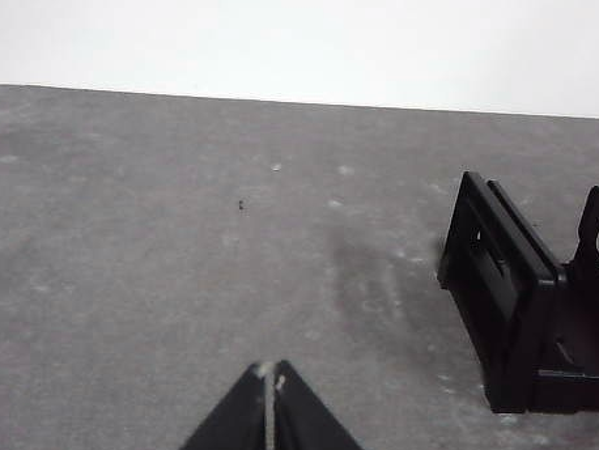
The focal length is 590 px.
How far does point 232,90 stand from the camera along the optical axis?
0.71 metres

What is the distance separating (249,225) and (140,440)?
0.17 meters

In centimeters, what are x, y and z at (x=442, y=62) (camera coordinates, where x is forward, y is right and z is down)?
(71.2, 16.7, -19.1)

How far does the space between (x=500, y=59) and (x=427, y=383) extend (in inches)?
20.04

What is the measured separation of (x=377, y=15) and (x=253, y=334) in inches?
18.70

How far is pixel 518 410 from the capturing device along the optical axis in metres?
0.31

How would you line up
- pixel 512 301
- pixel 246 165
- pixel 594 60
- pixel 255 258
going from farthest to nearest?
pixel 594 60
pixel 246 165
pixel 255 258
pixel 512 301

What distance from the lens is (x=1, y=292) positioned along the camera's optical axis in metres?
0.34

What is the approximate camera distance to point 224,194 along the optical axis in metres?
0.44

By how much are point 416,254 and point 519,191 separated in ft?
0.64

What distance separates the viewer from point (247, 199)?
44.1 centimetres

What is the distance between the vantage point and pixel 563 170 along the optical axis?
1.946ft

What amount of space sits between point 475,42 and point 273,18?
233 mm

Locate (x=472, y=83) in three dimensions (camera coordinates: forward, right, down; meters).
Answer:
(0.724, 0.206, -0.169)

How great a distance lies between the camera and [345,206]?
458 millimetres

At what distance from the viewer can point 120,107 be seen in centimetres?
57.3

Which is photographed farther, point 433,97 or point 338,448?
point 433,97

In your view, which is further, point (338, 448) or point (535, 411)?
point (535, 411)

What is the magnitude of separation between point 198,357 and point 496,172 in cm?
37.4

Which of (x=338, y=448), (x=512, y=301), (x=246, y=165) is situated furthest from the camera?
(x=246, y=165)

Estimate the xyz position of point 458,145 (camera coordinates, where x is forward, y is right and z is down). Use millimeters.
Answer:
(607, 159, -79)

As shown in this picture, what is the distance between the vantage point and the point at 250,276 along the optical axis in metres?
0.37

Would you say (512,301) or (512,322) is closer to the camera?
(512,322)
